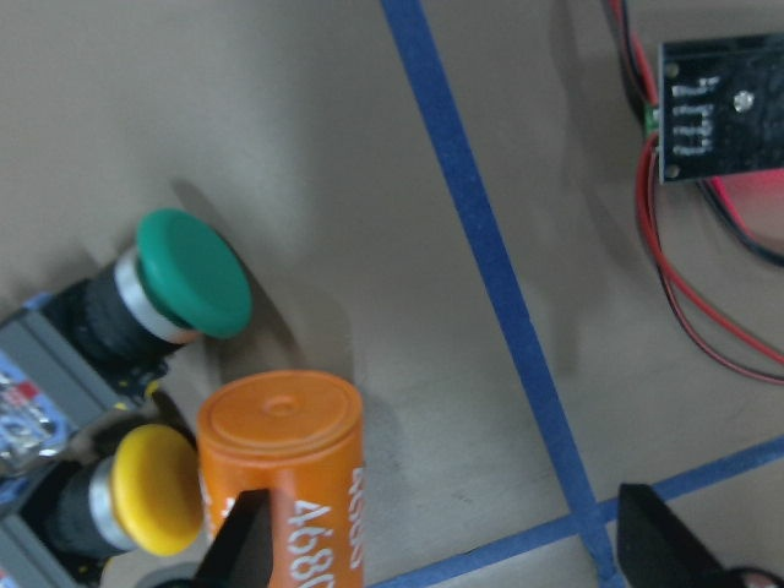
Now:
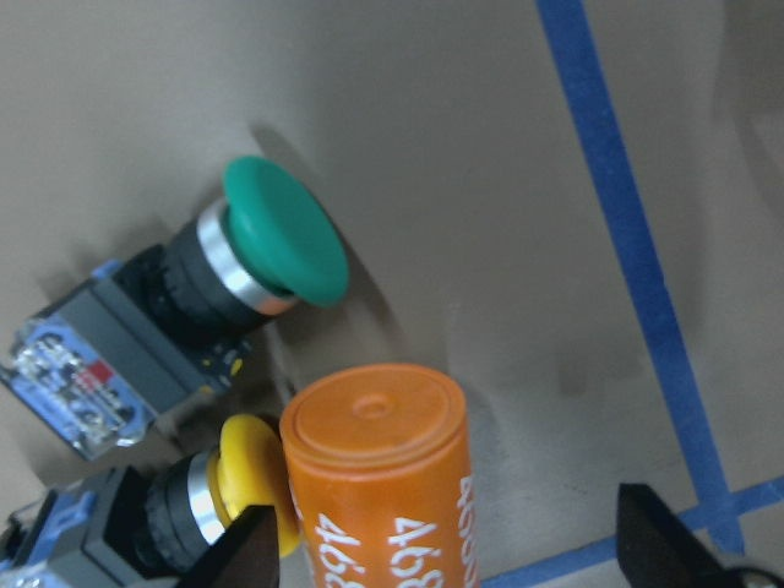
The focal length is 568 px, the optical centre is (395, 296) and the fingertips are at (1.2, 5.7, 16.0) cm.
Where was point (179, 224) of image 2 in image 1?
[105, 261]
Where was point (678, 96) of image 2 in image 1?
[533, 166]
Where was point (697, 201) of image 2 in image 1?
[553, 252]
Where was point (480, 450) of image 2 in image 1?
[377, 463]
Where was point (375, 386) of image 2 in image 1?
[283, 389]
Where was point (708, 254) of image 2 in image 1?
[565, 295]
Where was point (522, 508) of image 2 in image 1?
[415, 515]
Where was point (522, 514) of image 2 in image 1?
[416, 520]
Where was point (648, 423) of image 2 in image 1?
[522, 440]
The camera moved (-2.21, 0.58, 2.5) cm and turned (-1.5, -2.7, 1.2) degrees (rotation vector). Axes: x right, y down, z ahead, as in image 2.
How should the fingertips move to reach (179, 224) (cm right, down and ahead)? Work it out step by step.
In image 1: (105, 261)
Lens distortion: small
Without the rotation = (105, 261) rotated by (1.5, 2.7, -1.2) degrees = (137, 253)
Parallax in x = 137 − 179 = -42 px
Pixels from centre = 137 − 395 = -258 px
Depth = (focal length × move right − pixels from centre × move ahead) ÷ parallax = (568 × (-2.21) − (-258) × 2.5) ÷ (-42) = (-1255.28 − (-645)) ÷ (-42) = -610.28 ÷ (-42) = 14.5 cm
Right of the camera = (x − centre x) × depth ÷ focal length = (179 − 395) × 14.5 ÷ 568 = -5.5 cm
Down from the camera = (y − centre y) × depth ÷ focal length = (224 − 296) × 14.5 ÷ 568 = -1.8 cm
From the fingertips = (right, down, depth) − fingertips = (-5.5, -1.8, 14.5) − (1.2, 5.7, 16.0) = (-6.7, -7.5, -1.5) cm
Is that point where the fingertips would close? no
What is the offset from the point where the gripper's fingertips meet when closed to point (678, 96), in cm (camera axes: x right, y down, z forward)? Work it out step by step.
In image 1: (533, 166)
Lens distortion: small
Without the rotation = (533, 166) rotated by (1.5, 2.7, -1.2) degrees = (560, 145)
Parallax in x = 560 − 678 = -118 px
Pixels from centre = 560 − 395 = 165 px
Depth = (focal length × move right − pixels from centre × move ahead) ÷ parallax = (568 × (-2.21) − 165 × 2.5) ÷ (-118) = (-1255.28 − 412.5) ÷ (-118) = -1667.78 ÷ (-118) = 14.1 cm
Right of the camera = (x − centre x) × depth ÷ focal length = (678 − 395) × 14.1 ÷ 568 = 7.0 cm
Down from the camera = (y − centre y) × depth ÷ focal length = (96 − 296) × 14.1 ÷ 568 = -5.0 cm
From the fingertips = (right, down, depth) − fingertips = (7.0, -5.0, 14.1) − (1.2, 5.7, 16.0) = (5.8, -10.7, -1.9) cm
Is that point where the fingertips would close? no
